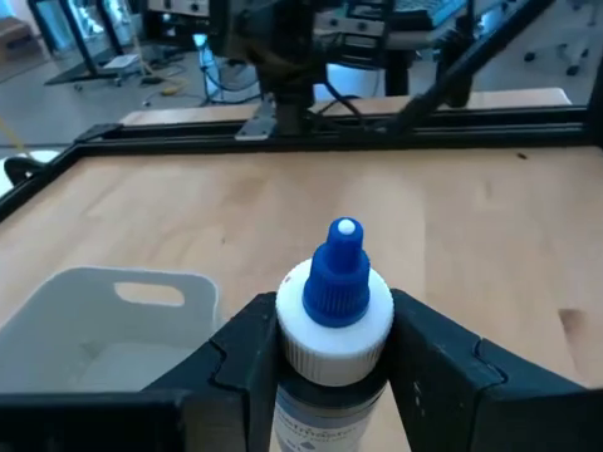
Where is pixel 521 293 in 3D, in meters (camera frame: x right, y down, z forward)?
(0.170, 0.052, 0.318)

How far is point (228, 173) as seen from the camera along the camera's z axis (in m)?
0.539

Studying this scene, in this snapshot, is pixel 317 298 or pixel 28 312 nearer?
pixel 317 298

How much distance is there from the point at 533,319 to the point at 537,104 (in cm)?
37.0

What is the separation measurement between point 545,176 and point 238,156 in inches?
14.86

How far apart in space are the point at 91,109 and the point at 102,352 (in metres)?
3.819

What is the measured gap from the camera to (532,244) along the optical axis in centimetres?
35.7

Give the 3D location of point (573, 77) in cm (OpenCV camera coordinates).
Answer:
(182.0, -99.8, 277.2)

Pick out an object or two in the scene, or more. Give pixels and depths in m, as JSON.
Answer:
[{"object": "white collar", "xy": [298, 339], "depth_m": 0.085}]

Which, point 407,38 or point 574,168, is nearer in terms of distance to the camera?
point 574,168

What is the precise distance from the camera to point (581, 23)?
10.709 feet

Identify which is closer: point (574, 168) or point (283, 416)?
point (283, 416)

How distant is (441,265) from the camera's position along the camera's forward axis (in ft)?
1.160

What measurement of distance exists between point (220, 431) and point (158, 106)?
11.883 ft

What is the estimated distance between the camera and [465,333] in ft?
0.259

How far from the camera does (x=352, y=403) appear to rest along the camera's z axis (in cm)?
9.3

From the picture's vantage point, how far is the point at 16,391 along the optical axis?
0.858 ft

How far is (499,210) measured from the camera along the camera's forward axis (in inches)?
15.80
